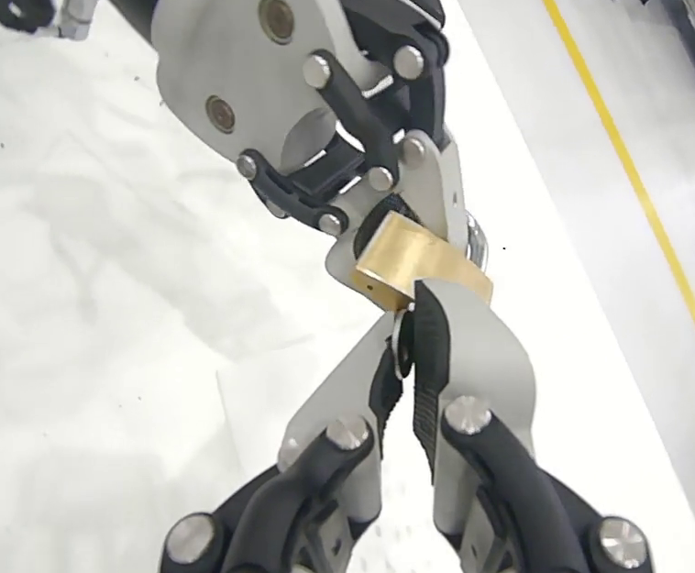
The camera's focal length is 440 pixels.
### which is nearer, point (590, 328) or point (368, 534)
point (368, 534)

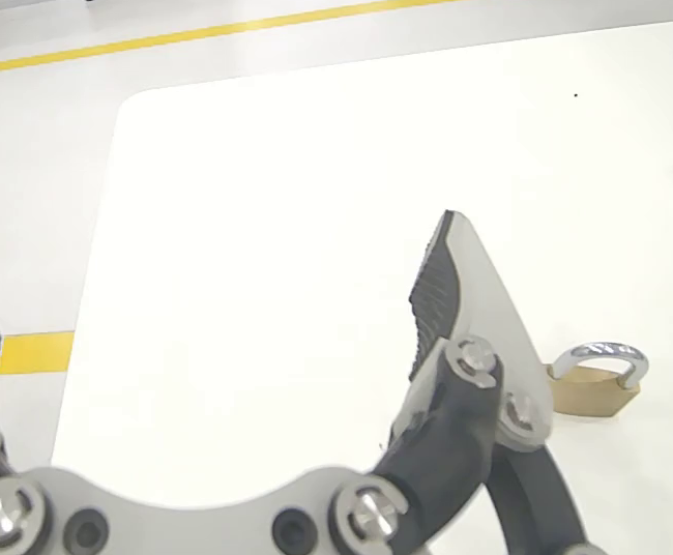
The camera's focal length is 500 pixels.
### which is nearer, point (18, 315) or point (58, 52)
point (18, 315)

